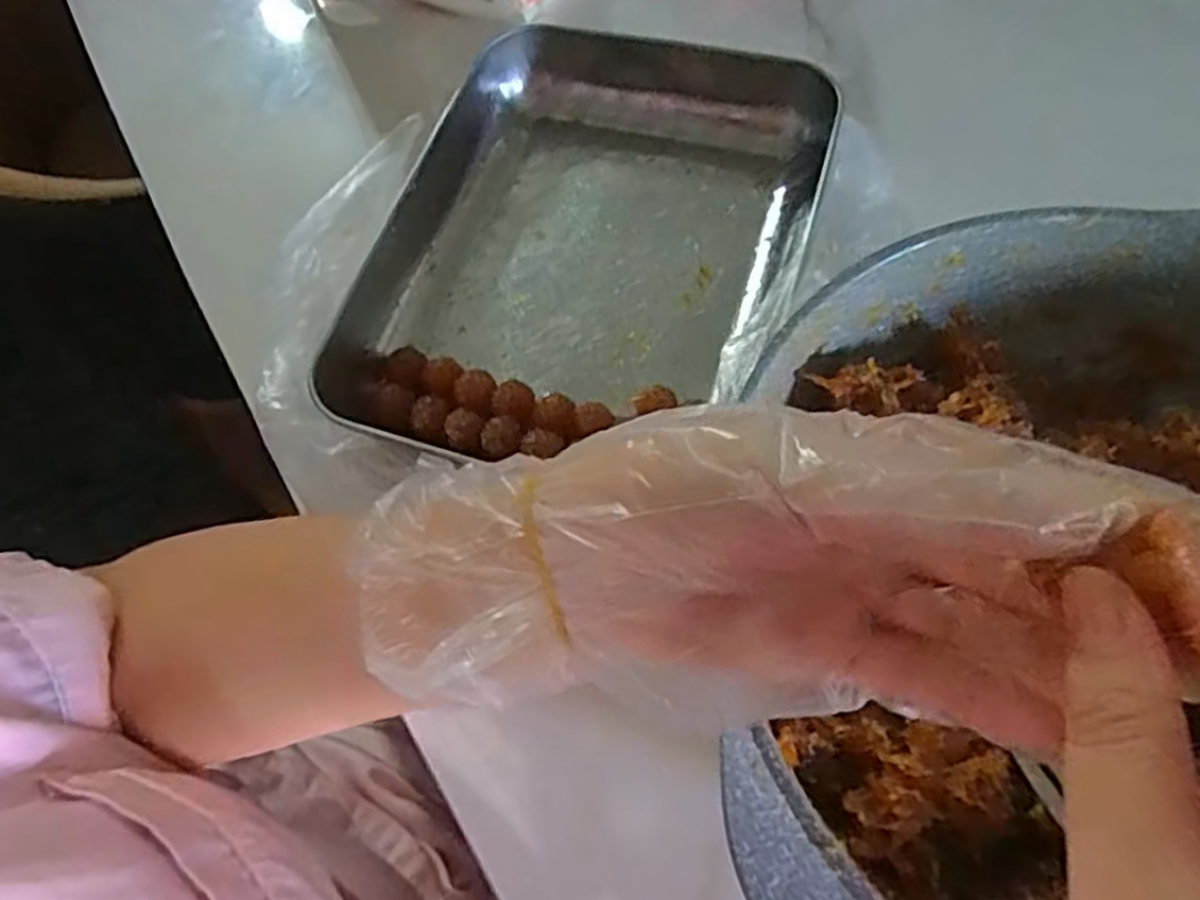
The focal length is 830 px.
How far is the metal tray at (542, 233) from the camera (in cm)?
41.4
